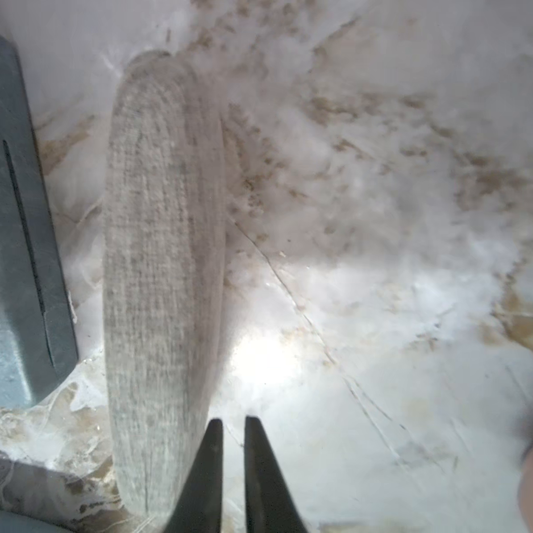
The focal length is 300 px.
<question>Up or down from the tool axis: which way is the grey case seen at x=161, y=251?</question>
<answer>up</answer>
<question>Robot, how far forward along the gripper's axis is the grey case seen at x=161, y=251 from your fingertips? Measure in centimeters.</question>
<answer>1.2</answer>
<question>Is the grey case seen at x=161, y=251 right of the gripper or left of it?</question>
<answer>left</answer>
